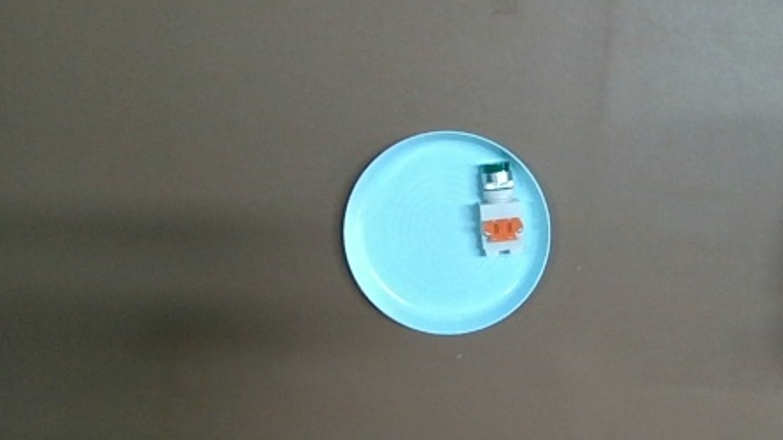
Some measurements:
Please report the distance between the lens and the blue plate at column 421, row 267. roughly 62.3 cm
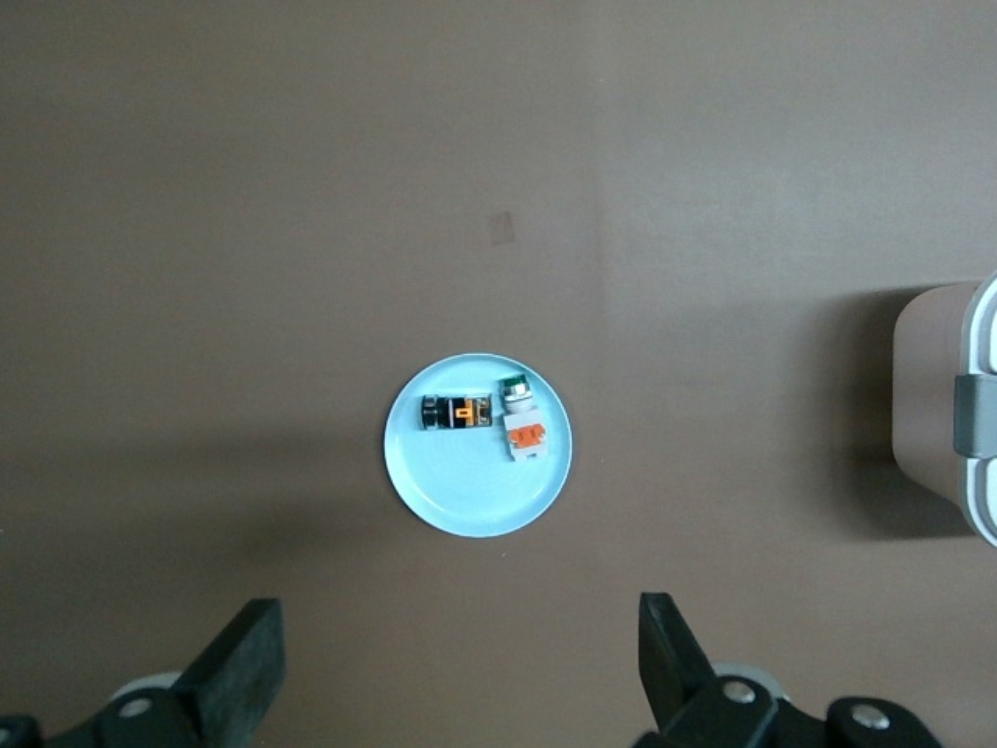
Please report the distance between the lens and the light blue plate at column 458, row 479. roughly 60.9 cm
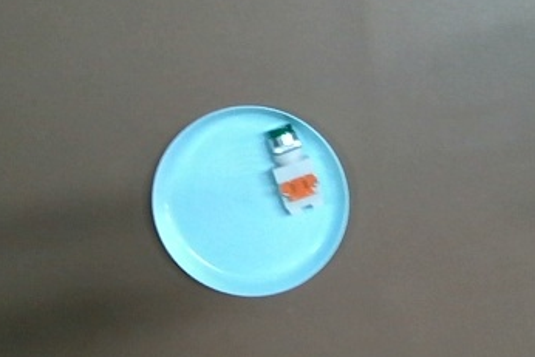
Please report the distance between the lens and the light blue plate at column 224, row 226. roughly 58.1 cm
